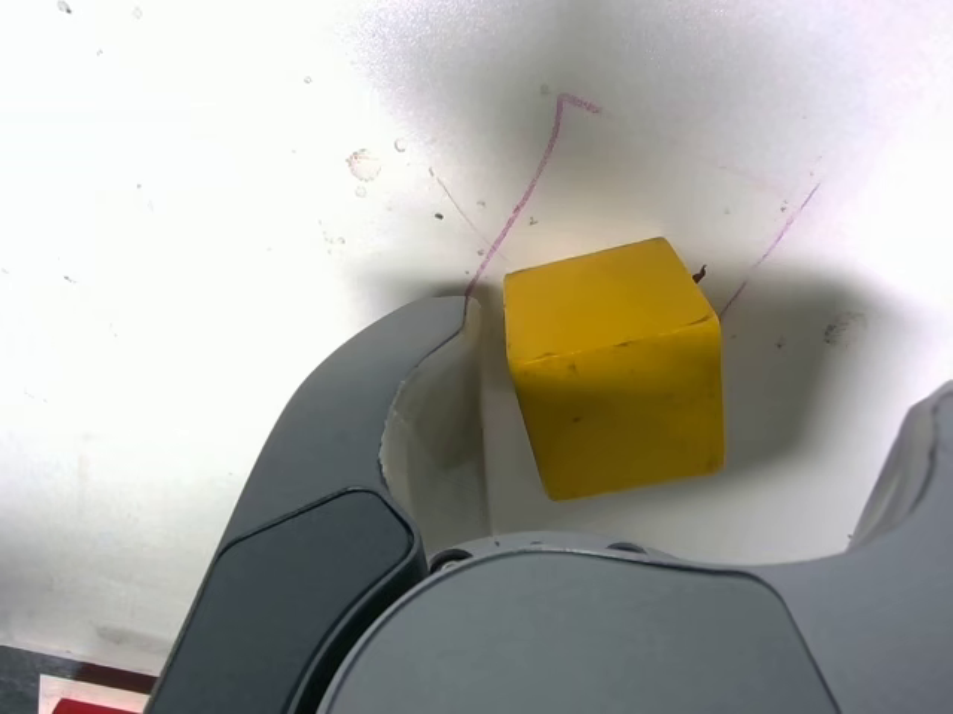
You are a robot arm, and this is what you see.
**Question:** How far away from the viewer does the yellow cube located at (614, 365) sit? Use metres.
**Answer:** Approximately 0.113 metres.

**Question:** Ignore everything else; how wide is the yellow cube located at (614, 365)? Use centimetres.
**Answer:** Something like 4.0 centimetres.

